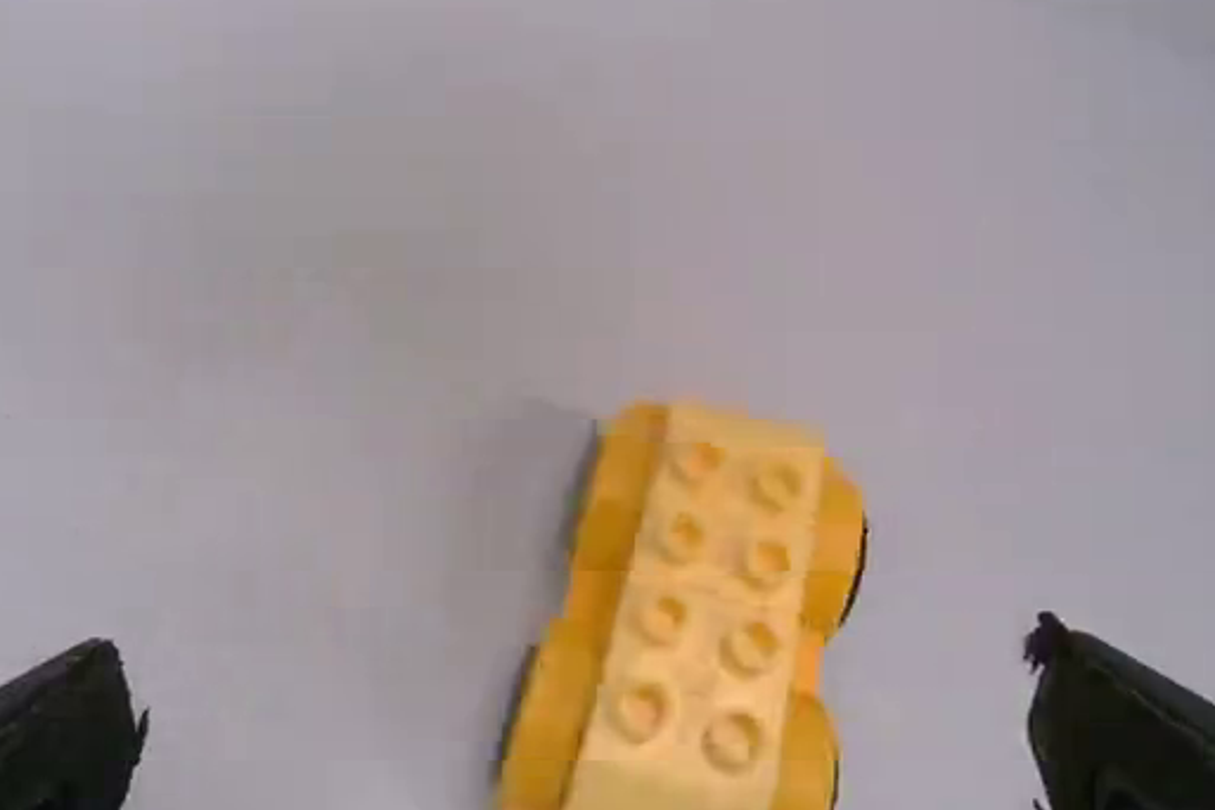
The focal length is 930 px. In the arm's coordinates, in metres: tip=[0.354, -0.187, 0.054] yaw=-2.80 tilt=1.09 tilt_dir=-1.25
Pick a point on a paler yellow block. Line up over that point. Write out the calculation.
Paler yellow block: at (671, 747)
Where the gripper would land: (568, 802)
Gap right in the picture: about 0.016 m
Gap up in the picture: about 0.007 m
Picture right, in the arm's axes = (cos(yaw), sin(yaw)) = (cos(-2.80), sin(-2.80)) = (-0.942, -0.335)
Picture up, in the arm's axes = (-sin(yaw), cos(yaw)) = (0.335, -0.942)
Move = gap right * picture right + gap up * picture up = 0.016 * (-0.942, -0.335) + 0.007 * (0.335, -0.942) = (-0.013, -0.012) m
New position = tip + move = (0.354, -0.187) + (-0.013, -0.012) = (0.341, -0.199) m
Distance to move = sqrt((-0.013)^2 + (-0.012)^2) = 0.018 m
Lined up before moving (within 0.02 m)? 0.018 < 0.02, so yes
